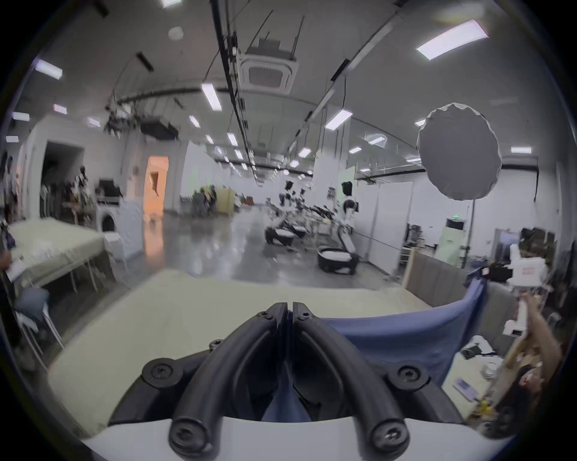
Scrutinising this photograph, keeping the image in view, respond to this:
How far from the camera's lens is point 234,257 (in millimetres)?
2923

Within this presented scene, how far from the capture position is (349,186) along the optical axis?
270.9 centimetres

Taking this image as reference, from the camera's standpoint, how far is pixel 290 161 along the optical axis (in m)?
8.236

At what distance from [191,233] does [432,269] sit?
15.762 ft

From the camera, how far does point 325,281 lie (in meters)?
2.436

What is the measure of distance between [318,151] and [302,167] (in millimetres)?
2183

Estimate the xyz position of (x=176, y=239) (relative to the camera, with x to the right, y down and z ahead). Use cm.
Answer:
(-250.0, 18.5, 328.7)

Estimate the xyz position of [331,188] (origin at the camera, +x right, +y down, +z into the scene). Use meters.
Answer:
(1.612, -1.625, 6.116)

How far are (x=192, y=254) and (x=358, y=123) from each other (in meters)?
7.945

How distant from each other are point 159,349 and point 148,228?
15.392 feet

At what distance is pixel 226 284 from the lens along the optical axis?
39.45 inches

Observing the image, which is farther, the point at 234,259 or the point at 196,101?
the point at 196,101

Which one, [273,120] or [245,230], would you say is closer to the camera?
[245,230]

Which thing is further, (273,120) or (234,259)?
(273,120)

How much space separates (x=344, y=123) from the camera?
5.742m

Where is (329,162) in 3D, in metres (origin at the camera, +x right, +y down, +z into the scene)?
(1.562, -2.629, 6.042)

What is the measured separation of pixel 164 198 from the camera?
590.5cm

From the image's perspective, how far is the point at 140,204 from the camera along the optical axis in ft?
6.331

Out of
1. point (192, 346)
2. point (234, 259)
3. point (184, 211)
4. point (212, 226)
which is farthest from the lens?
point (184, 211)

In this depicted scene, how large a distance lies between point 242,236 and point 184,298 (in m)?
3.920

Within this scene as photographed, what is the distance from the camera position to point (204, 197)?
6.452 m

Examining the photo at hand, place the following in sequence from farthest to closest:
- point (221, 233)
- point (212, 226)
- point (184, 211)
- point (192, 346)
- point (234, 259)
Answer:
point (184, 211) > point (212, 226) > point (221, 233) > point (234, 259) > point (192, 346)

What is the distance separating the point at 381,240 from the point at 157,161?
27.966 feet
